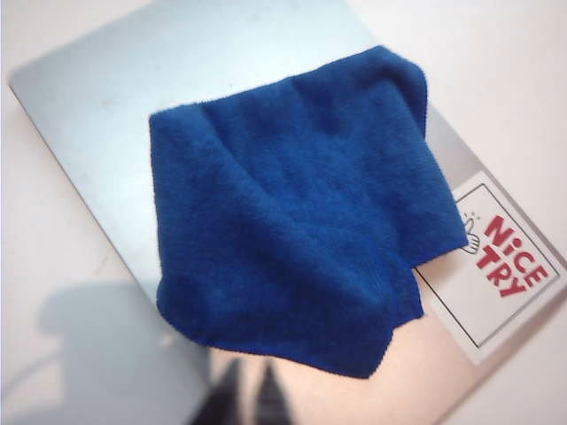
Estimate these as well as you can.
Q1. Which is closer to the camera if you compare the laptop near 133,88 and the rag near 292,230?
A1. The rag.

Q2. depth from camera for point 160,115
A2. Approx. 20.4 centimeters.

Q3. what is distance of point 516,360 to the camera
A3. Approx. 26.3 centimeters.

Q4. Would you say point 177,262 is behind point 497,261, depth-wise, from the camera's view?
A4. No.

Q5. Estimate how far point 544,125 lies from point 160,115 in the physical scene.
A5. Approx. 28.7 centimeters.

